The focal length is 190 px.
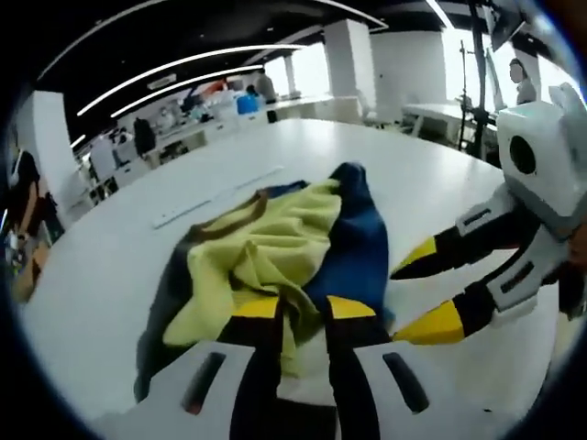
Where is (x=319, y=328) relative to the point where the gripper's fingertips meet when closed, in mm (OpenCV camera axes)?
(17, 38, 11)

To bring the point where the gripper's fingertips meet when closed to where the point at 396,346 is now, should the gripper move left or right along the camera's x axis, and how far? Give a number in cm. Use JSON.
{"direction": "right", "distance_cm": 4.0}

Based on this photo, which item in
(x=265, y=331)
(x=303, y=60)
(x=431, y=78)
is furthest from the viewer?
(x=303, y=60)

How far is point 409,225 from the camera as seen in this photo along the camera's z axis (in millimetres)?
215

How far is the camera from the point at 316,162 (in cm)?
40.5

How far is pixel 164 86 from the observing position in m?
3.67

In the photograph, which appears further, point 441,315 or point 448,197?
point 448,197

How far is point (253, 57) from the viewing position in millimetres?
4479

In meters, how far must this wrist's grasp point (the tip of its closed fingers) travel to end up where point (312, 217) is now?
0.08

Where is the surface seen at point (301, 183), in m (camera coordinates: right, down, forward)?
(-0.001, -0.054, 0.316)

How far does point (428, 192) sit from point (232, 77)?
6.73 meters

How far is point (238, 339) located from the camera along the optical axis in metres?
0.07

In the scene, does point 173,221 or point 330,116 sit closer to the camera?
point 173,221

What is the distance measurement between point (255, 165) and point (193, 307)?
374 millimetres

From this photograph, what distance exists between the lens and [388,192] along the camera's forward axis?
28.1 centimetres

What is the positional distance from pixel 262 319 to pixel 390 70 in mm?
4862

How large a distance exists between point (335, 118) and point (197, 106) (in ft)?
14.81

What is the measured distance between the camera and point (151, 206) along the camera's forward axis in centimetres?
37.2

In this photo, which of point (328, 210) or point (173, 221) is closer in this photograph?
point (328, 210)

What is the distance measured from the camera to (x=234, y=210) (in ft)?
0.97

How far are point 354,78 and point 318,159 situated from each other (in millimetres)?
3746

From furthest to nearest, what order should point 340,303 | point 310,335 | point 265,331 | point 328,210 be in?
1. point 328,210
2. point 310,335
3. point 340,303
4. point 265,331

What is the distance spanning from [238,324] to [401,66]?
478.9cm

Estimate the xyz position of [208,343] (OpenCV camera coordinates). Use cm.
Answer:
(-4.0, 5.4, 6.3)

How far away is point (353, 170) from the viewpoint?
226mm

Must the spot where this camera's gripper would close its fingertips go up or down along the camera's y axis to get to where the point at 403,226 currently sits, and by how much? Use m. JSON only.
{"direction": "up", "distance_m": 0.038}

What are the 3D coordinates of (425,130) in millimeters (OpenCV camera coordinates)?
(1449, -1009, 1792)
